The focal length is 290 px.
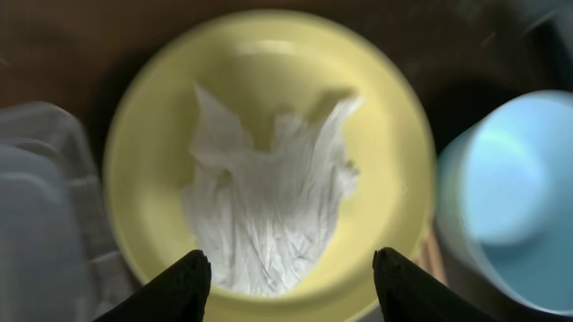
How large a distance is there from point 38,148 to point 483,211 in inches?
10.81

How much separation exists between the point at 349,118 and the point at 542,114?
11.5 cm

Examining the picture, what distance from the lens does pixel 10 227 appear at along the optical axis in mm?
154

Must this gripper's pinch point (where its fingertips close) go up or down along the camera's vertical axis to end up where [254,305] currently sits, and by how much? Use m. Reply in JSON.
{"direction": "down", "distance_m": 0.047}

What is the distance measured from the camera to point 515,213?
198mm

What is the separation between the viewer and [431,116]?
198 millimetres

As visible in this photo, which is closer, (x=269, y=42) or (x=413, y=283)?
(x=413, y=283)

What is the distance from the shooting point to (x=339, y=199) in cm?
18.2

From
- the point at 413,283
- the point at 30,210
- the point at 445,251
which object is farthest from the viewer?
the point at 445,251

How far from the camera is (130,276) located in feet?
0.511

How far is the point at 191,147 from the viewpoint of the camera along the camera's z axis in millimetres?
171

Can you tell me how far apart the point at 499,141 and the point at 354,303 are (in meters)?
0.144

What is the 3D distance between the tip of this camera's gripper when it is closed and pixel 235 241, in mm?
81

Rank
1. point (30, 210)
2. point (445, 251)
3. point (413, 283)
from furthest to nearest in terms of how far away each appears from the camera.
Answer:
1. point (445, 251)
2. point (30, 210)
3. point (413, 283)

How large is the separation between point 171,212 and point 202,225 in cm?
1.9

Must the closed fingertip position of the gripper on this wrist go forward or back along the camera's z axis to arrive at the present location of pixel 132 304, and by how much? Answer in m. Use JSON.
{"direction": "back", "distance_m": 0.032}

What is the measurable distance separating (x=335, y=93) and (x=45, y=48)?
0.174 m

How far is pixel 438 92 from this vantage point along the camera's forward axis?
0.658 ft

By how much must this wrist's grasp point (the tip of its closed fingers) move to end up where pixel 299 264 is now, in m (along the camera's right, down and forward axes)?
(0.007, 0.028, 0.079)

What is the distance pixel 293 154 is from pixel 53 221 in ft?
0.456

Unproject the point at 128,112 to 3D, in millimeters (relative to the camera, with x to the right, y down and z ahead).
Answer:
(-83, -25, 149)

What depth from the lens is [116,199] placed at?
14.5 centimetres

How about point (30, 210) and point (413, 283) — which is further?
point (30, 210)

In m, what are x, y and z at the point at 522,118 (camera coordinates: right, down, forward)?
(0.144, -0.027, 0.178)

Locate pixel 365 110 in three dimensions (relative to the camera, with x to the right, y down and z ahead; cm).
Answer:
(4.9, -3.3, 18.6)

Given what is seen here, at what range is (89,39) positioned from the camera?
0.561ft

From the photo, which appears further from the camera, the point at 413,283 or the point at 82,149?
the point at 82,149
